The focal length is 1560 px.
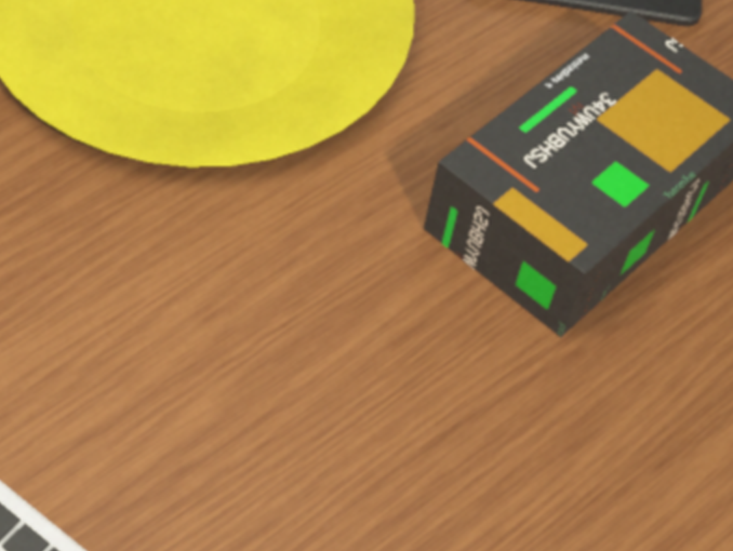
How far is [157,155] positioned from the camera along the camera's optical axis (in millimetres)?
869

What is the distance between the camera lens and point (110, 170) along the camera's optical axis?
0.885 metres

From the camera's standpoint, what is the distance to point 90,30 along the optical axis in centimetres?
94.2

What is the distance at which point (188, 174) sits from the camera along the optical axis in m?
0.890

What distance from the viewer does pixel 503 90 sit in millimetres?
954

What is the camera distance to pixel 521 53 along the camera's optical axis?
3.198ft

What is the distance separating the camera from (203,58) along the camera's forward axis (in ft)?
3.078

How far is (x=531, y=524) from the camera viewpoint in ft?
2.566

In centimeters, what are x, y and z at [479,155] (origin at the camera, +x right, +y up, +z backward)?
(6.0, 6.4, -84.1)

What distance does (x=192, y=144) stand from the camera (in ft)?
2.898
